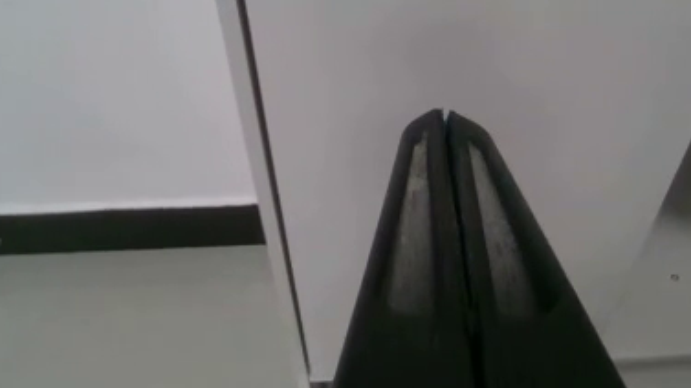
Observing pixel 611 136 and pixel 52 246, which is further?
pixel 52 246

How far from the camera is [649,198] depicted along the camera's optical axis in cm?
37.9

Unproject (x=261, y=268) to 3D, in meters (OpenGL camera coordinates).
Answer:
(-0.111, -0.097, -0.824)

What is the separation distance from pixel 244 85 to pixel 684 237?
55.1 centimetres

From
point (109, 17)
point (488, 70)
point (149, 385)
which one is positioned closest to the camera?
point (488, 70)

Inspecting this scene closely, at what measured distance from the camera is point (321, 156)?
343mm

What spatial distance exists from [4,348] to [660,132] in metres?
0.770

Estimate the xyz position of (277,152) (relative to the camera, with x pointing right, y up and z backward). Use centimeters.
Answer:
(-3.7, 2.4, -34.0)

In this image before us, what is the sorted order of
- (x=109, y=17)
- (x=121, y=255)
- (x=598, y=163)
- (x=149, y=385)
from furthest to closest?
(x=121, y=255) > (x=149, y=385) > (x=109, y=17) > (x=598, y=163)

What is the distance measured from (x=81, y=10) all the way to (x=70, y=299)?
38.7 cm

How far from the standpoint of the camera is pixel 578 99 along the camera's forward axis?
12.63 inches

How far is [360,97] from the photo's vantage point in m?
0.315

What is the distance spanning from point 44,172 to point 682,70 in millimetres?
716

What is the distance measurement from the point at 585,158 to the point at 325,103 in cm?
16.2

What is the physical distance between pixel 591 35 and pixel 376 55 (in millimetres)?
109

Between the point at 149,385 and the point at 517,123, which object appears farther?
the point at 149,385

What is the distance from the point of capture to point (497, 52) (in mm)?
296

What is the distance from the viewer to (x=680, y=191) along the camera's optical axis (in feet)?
2.228

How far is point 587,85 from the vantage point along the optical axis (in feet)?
1.029

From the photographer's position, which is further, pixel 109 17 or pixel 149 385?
pixel 149 385

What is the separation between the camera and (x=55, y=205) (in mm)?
806

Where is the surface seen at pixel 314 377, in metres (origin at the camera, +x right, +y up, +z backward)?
(-0.026, -0.157, -0.530)

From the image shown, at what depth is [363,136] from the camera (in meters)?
0.333
